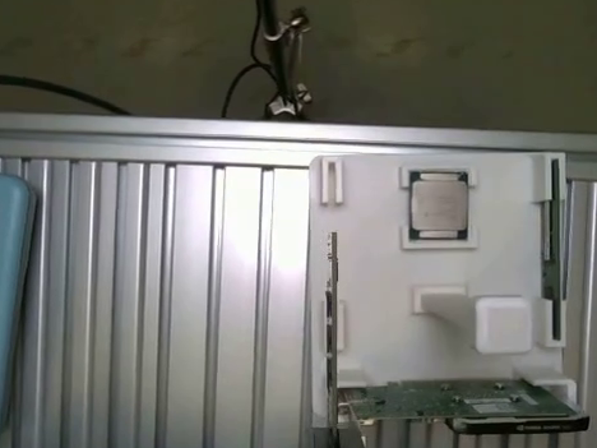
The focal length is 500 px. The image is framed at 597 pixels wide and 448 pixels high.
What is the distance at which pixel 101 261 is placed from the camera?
0.41 metres

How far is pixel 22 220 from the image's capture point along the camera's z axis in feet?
1.23

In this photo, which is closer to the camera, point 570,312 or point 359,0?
point 570,312

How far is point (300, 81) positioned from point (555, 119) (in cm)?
64.3

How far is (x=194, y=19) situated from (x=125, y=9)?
18.0 cm

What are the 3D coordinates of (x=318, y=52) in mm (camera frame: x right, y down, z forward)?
(50, -427, 1287)

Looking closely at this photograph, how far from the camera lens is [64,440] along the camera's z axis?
0.40 metres

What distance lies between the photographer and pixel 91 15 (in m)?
1.31

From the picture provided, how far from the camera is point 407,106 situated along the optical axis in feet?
4.16

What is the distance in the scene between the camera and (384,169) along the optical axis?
0.40 m

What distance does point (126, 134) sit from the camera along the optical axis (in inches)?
16.34

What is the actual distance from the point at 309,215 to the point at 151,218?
0.13m

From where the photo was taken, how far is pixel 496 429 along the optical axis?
314 millimetres

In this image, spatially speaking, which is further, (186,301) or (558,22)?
(558,22)

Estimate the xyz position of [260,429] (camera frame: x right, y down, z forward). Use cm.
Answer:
(-3.0, 16.5, 39.4)

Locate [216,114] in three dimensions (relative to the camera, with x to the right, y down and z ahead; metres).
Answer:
(-0.205, -0.273, 1.274)

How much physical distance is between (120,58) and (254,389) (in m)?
1.13

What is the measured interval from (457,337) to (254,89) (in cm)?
101.2

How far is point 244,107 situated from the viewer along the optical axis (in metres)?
1.27

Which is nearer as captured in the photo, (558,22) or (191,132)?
(191,132)

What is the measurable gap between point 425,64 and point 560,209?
3.258 feet
